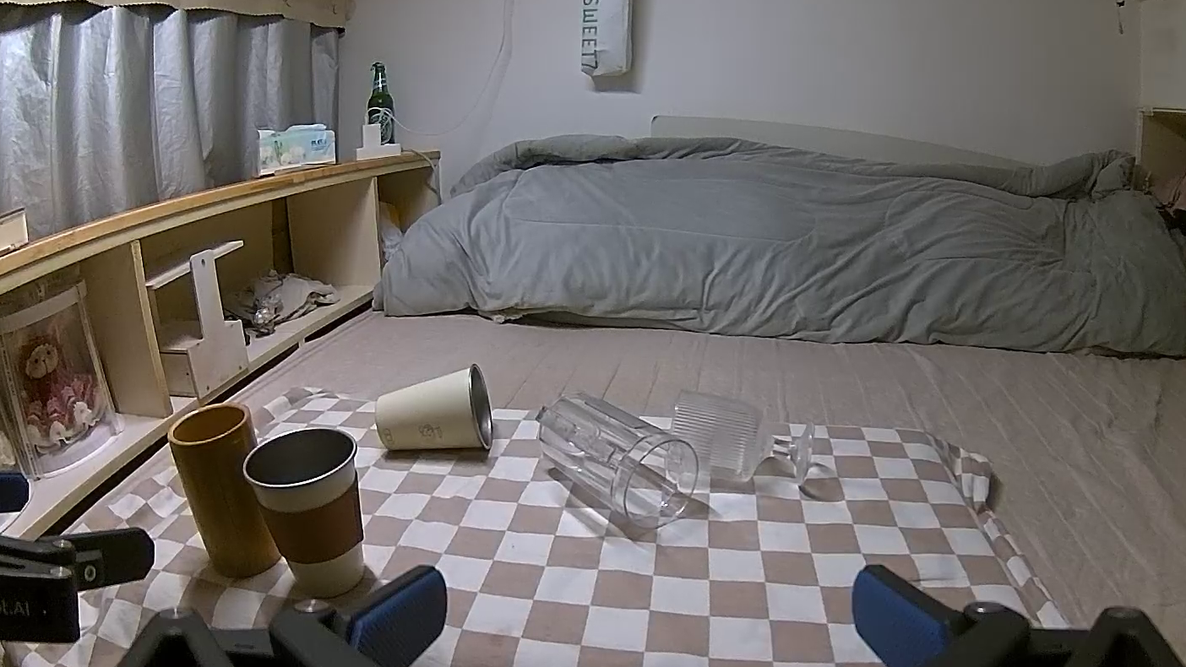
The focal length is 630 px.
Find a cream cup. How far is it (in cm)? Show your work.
Pixel: (435, 412)
Endpoints: (423, 383), (445, 451)
Size in the image = sqrt((445 - 423)**2 + (451 - 383)**2) = 71 px
True size ~ 7.0 cm
Depth = focal length * true size / size in the image = 630 * 7.0 / 71 = 62.1 cm
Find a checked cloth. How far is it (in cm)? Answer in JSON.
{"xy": [642, 589], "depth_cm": 43.4}
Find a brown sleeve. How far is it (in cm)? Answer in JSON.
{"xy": [308, 509], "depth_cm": 36.8}
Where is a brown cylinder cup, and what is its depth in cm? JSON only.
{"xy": [220, 496], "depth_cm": 38.3}
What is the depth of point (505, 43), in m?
1.391
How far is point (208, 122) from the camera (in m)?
0.991
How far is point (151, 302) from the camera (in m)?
0.742
